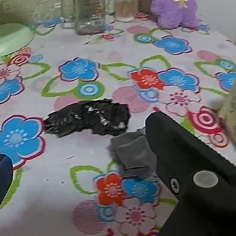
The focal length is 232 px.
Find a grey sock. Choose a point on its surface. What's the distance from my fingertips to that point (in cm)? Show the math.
Where the fingertips would meet: pixel (99, 152), depth ≈ 13.1 cm
Grey sock: pixel (130, 155), depth ≈ 22.0 cm
Forward = object depth - fingertip depth = 22.0 - 13.1 = 8.9 cm
Right of the fingertips ≈ 3.0 cm
Down from the fingertips ≈ 2.7 cm
Total distance = √(forward² + right² + down²) = √(8.9² + 3.0² + 2.7²) = 9.8 cm
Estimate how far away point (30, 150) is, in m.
0.269
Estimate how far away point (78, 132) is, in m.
0.291
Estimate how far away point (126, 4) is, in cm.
57.1
